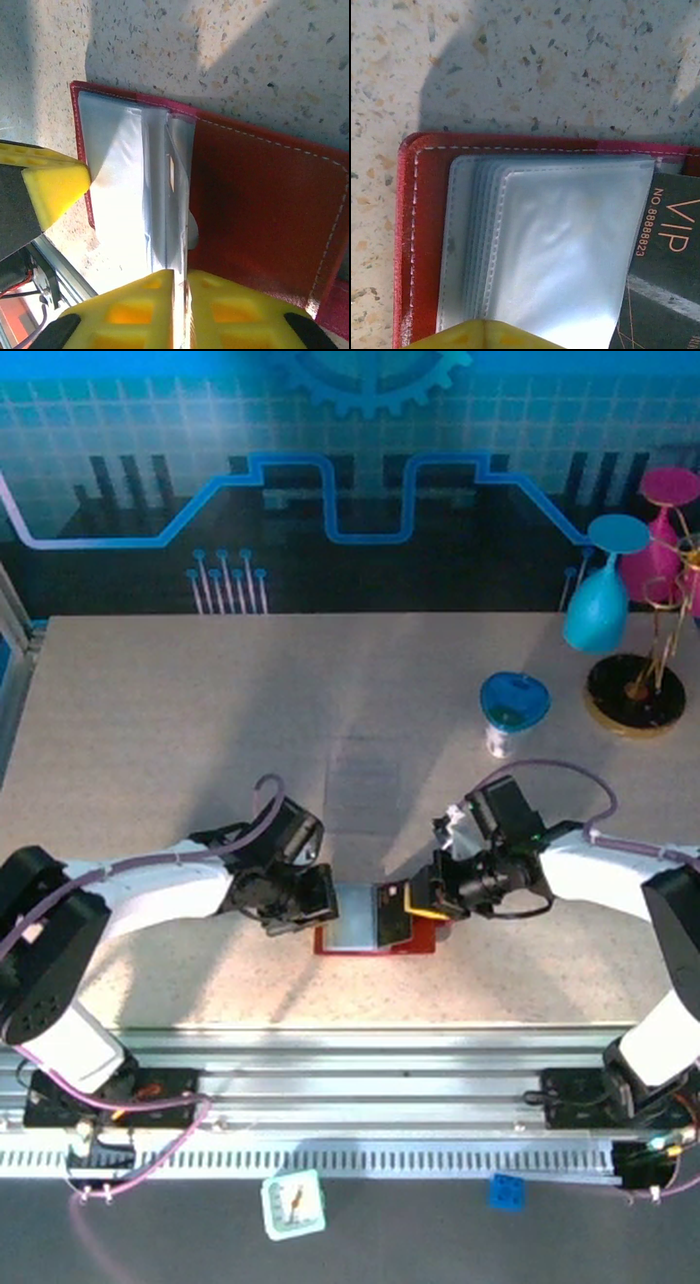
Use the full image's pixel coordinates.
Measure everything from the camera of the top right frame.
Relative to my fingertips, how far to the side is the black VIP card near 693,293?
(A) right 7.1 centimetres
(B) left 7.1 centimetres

A

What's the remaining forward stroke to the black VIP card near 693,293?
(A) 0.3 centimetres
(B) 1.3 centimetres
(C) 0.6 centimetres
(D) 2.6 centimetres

D

